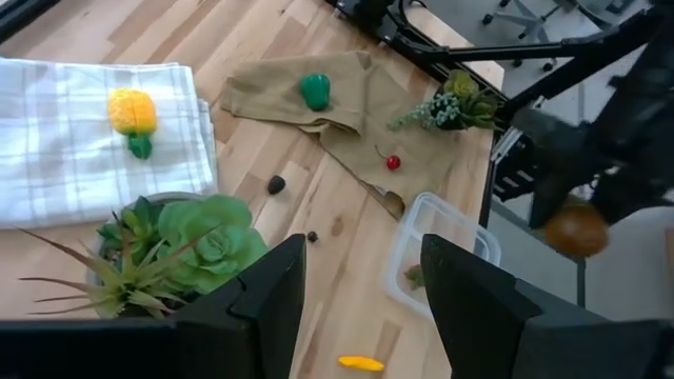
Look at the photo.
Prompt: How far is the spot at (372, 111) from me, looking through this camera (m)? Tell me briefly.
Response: Depth: 0.614 meters.

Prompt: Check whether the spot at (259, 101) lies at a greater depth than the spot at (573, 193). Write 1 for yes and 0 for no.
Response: 1

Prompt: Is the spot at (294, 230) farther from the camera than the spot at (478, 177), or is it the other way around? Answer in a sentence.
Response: The spot at (478, 177) is farther.

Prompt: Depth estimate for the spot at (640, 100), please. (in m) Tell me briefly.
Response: Depth: 0.263 meters.

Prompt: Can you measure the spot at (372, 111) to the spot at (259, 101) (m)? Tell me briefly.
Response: approx 0.205 meters

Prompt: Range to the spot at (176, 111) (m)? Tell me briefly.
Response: Close to 0.442 meters.

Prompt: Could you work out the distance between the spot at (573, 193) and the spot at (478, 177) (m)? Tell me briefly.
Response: Estimated: 0.363 meters.

